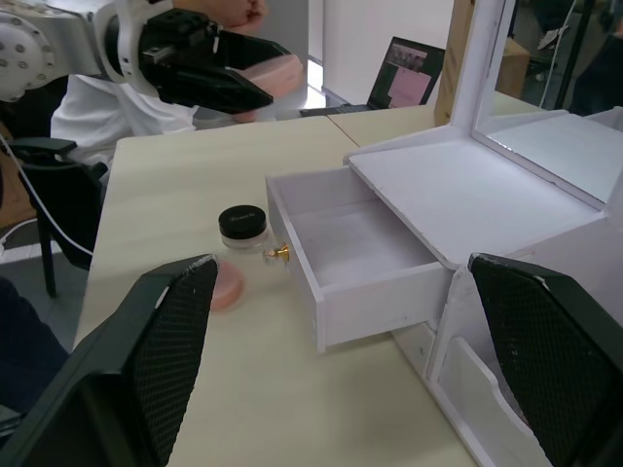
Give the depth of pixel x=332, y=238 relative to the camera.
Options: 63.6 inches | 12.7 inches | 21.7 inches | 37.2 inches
12.7 inches
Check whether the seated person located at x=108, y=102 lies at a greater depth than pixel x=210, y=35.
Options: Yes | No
Yes
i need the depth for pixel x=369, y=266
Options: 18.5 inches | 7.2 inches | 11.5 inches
11.5 inches
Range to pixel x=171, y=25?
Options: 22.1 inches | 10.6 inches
10.6 inches
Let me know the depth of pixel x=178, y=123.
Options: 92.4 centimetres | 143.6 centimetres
92.4 centimetres
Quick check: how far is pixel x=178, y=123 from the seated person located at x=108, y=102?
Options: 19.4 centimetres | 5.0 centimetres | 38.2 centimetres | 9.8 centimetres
19.4 centimetres
